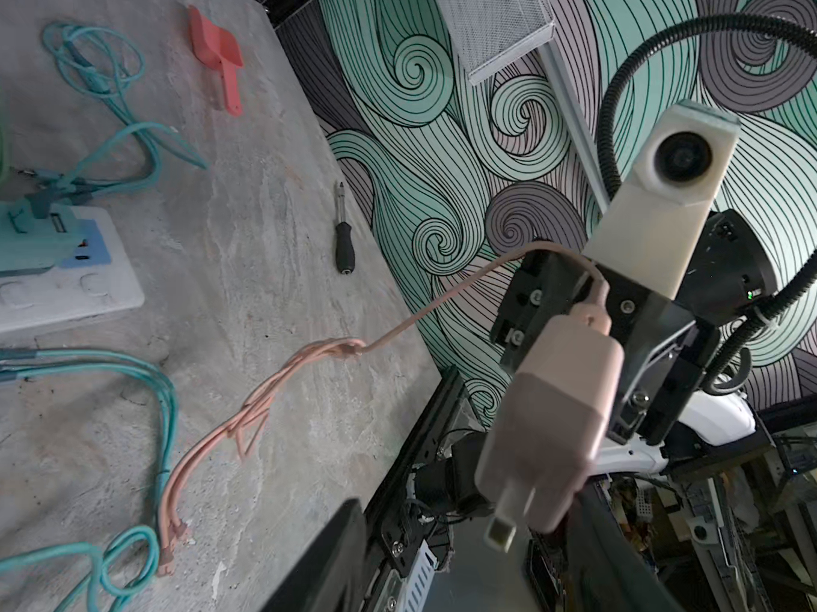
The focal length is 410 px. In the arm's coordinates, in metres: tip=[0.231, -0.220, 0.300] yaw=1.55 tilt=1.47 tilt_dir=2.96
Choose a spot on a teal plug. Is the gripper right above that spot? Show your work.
Teal plug: pixel (14, 238)
Spot straight below the gripper: left of the image
Error right in the image ≈ -0.113 m, ignoring height (the point only appears right of the landing spot because of the viewpoint)
Error up in the image ≈ 0.149 m
Image right, in the arm's axes = (cos(yaw), sin(yaw)) = (cos(1.55), sin(1.55)) = (0.021, 1.000)
Image up, in the arm's axes = (-sin(yaw), cos(yaw)) = (-1.000, 0.021)
Move = error right × image right + error up × image up = -0.113 × (0.021, 1.000) + 0.149 × (-1.000, 0.021) = (-0.151, -0.110) m
Goal = tip + move = (0.231, -0.220) + (-0.151, -0.110) = (0.080, -0.330) m
Distance to move = √((-0.151)² + (-0.110)²) = 0.187 m
Lined up (within 0.02 m)? 0.187 ≥ 0.02, so no
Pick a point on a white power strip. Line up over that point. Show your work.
White power strip: pixel (29, 308)
Spot straight below the gripper: left of the image
Error right in the image ≈ -0.084 m, ignoring height (the point only appears right of the landing spot because of the viewpoint)
Error up in the image ≈ 0.149 m
Image right, in the arm's axes = (cos(yaw), sin(yaw)) = (cos(1.55), sin(1.55)) = (0.021, 1.000)
Image up, in the arm's axes = (-sin(yaw), cos(yaw)) = (-1.000, 0.021)
Move = error right × image right + error up × image up = -0.084 × (0.021, 1.000) + 0.149 × (-1.000, 0.021) = (-0.151, -0.081) m
Goal = tip + move = (0.231, -0.220) + (-0.151, -0.081) = (0.080, -0.301) m
Distance to move = √((-0.151)² + (-0.081)²) = 0.171 m
Lined up before moving (within 0.02 m)? 0.171 ≥ 0.02, so no
